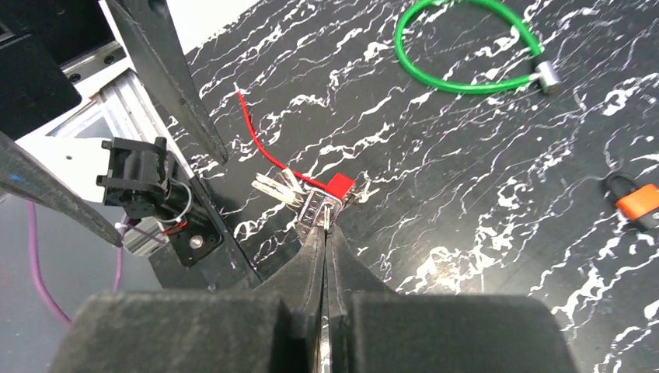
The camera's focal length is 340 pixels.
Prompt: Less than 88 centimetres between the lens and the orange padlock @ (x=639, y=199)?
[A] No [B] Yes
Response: [B]

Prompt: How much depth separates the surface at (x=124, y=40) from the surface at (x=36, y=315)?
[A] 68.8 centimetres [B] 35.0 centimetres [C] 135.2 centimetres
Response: [B]

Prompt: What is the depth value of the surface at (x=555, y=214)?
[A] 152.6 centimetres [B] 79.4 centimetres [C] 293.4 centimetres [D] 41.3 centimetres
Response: [D]

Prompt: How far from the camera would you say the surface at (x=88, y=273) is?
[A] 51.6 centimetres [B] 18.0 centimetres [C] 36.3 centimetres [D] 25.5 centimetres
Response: [A]

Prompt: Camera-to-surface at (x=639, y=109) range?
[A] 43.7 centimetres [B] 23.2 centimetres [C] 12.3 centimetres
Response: [A]

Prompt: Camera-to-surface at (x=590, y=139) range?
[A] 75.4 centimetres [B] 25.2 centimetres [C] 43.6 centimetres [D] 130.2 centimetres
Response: [C]

